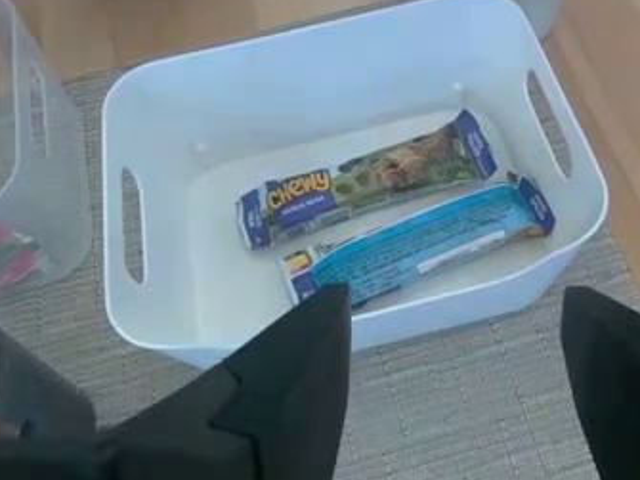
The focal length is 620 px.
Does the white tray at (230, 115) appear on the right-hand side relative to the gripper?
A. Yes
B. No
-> B
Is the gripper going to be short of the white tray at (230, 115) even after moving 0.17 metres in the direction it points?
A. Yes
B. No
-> A
